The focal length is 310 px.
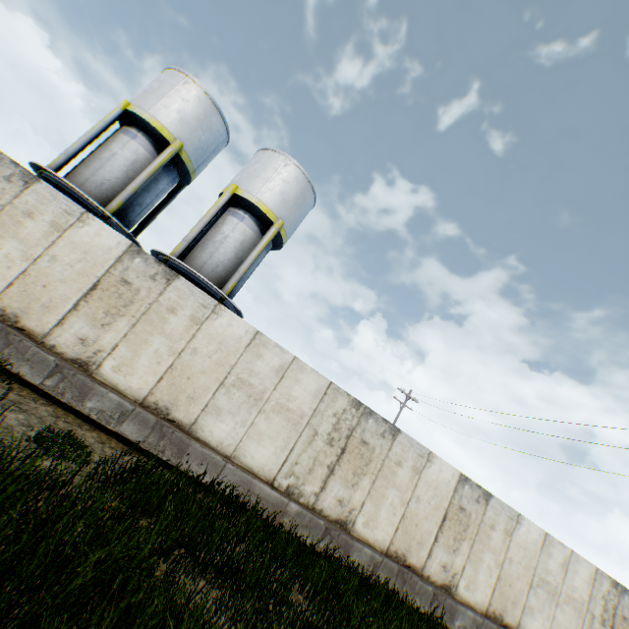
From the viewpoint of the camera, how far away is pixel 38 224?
7.10 m

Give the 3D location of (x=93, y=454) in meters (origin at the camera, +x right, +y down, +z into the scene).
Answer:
(-4.06, 2.57, 5.78)

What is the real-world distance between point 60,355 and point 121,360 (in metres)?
1.18

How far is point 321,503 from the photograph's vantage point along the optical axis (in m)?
8.02

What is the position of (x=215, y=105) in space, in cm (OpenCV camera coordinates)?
(-481, -1016, 1530)

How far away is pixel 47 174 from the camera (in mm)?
12492

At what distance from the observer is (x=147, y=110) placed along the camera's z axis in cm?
1392

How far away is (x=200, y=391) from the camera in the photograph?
7578 millimetres

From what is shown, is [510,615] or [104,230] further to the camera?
[510,615]

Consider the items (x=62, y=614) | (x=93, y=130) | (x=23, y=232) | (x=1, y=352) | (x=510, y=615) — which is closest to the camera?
(x=62, y=614)

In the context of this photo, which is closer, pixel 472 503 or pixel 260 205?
pixel 472 503

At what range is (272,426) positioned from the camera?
7.95m

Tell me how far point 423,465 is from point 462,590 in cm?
354

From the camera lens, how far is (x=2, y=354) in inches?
257

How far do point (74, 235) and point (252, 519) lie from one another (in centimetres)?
738

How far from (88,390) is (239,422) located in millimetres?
3347

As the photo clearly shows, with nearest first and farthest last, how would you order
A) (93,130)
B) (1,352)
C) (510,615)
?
(1,352)
(510,615)
(93,130)

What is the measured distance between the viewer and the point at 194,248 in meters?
14.4

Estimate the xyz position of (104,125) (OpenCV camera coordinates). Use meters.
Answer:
(-9.06, -8.17, 13.59)

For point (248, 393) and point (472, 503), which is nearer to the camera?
point (248, 393)

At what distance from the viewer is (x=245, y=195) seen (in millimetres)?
14758

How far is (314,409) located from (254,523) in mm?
2931

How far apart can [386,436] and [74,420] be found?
24.7ft
